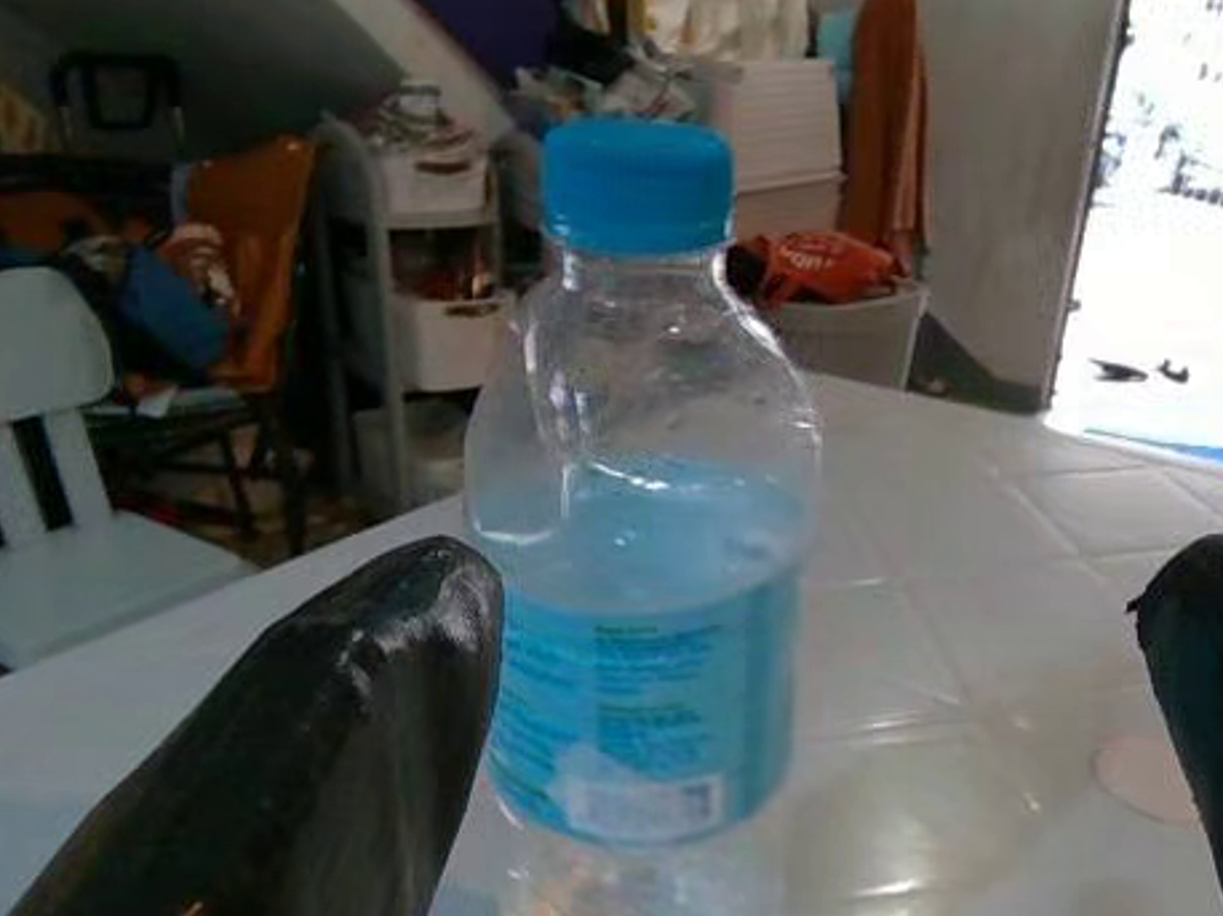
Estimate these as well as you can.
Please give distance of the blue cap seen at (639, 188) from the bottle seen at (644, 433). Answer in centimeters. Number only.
3.8

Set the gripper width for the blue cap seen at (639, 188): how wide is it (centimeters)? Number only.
3.0

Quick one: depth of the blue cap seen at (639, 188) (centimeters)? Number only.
16.8

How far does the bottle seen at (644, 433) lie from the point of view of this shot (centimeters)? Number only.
17.1

